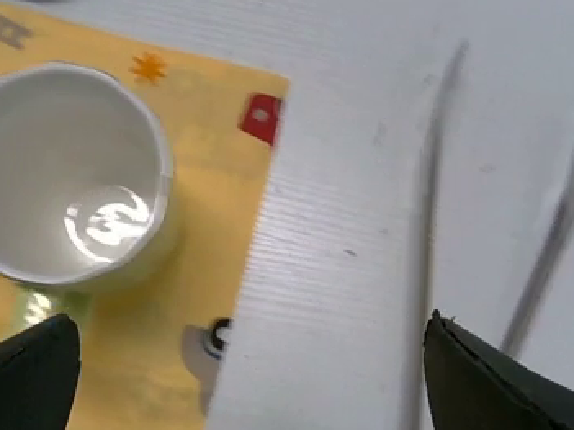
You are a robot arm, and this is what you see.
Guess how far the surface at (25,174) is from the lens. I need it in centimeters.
approximately 27.6 cm

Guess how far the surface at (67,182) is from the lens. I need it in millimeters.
approximately 311 mm

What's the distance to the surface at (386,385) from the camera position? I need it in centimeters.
approximately 33.3 cm

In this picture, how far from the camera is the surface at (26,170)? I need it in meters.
approximately 0.276 m

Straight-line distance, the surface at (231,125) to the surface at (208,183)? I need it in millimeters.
approximately 36 mm

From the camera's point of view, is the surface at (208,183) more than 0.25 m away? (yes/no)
yes

